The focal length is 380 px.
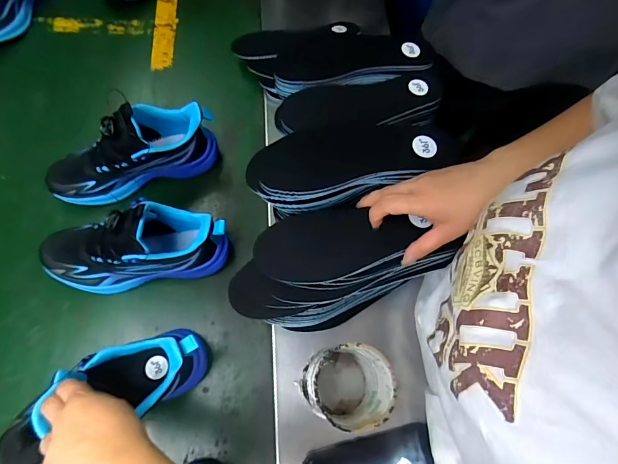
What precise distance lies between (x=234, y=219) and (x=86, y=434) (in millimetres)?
333

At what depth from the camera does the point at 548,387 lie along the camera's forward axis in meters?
0.202

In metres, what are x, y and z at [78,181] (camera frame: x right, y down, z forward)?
(-0.315, -0.070, 0.514)

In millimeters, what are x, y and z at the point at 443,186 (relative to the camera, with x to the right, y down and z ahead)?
(123, -42, 343)

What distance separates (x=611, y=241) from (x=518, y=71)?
1.981 ft

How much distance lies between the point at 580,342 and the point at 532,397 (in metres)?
0.039

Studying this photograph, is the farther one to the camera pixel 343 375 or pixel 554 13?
pixel 554 13

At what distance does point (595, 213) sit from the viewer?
0.714ft

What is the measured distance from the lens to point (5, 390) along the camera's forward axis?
1.529 ft

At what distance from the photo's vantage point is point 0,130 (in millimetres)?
595

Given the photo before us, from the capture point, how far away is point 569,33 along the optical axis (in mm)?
616

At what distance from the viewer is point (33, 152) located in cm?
60.5

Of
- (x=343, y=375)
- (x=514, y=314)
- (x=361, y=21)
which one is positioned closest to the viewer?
(x=514, y=314)

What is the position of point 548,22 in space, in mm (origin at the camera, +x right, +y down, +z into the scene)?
(384, -335, 602)

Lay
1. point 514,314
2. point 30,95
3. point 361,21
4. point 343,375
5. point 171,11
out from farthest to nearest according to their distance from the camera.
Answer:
point 361,21
point 171,11
point 30,95
point 343,375
point 514,314

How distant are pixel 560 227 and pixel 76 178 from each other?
1.825 feet

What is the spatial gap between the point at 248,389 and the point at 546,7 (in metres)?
0.716

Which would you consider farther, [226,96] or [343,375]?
[226,96]

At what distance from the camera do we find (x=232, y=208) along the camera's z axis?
1.894 ft

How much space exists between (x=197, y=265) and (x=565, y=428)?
0.424 m

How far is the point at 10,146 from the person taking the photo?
596 millimetres

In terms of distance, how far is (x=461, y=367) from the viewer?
0.837ft
